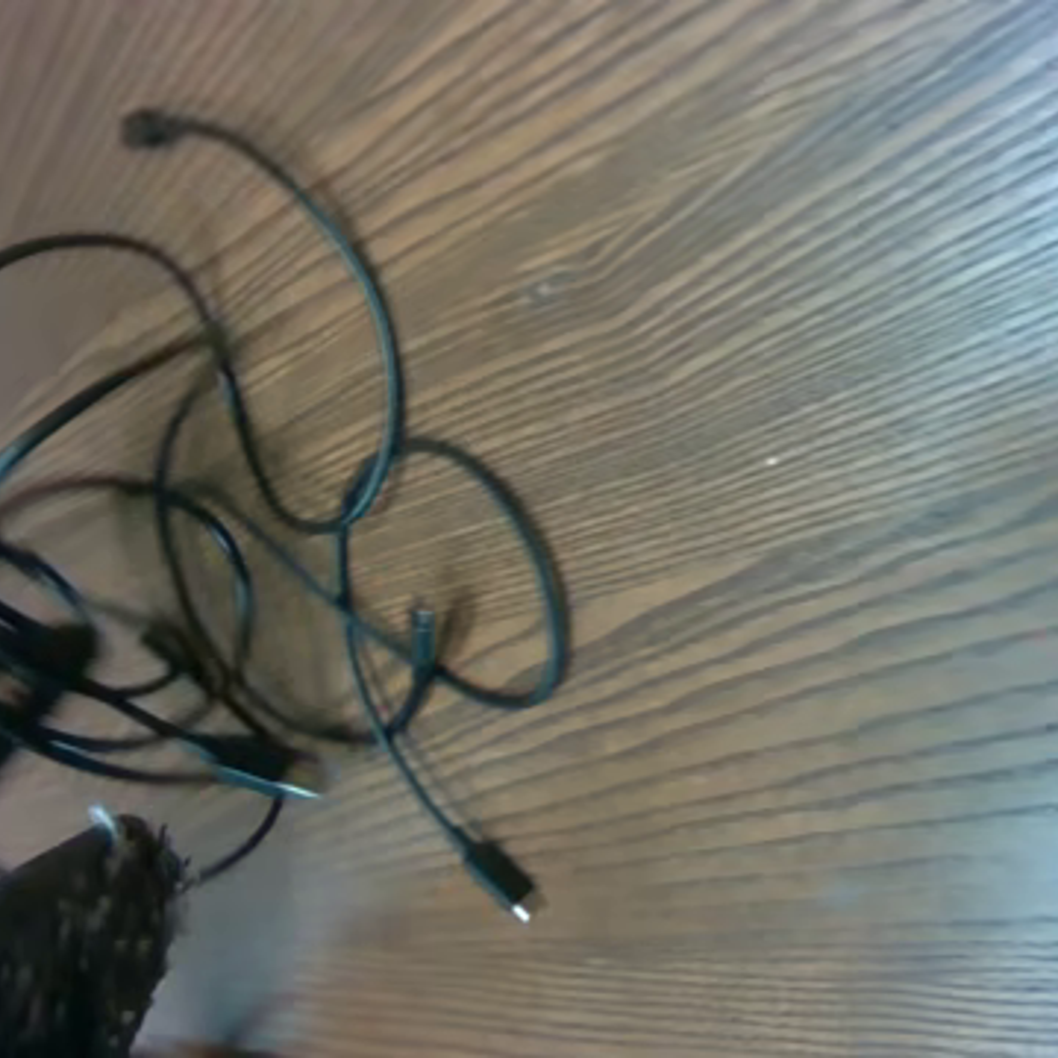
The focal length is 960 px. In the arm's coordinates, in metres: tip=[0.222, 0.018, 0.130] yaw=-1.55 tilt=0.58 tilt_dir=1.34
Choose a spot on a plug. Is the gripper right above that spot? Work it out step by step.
Plug: at (489, 865)
Where the gripper would land: (1012, 529)
Offset right in the image ≈ -0.164 m
Offset up in the image ≈ -0.153 m
Image right, in the arm's axes = (cos(yaw), sin(yaw)) = (cos(-1.55), sin(-1.55)) = (0.021, -1.000)
Image up, in the arm's axes = (-sin(yaw), cos(yaw)) = (1.000, 0.021)
Move = offset right · image right + offset up · image up = -0.164 · (0.021, -1.000) + (-0.153) · (1.000, 0.021) = (-0.156, 0.161) m
Goal = tip + move = (0.222, 0.018) + (-0.156, 0.161) = (0.066, 0.179) m
Length of the move = √((-0.156)² + 0.161²) = 0.224 m
Lined up (within 0.02 m)? 0.224 ≥ 0.02, so no
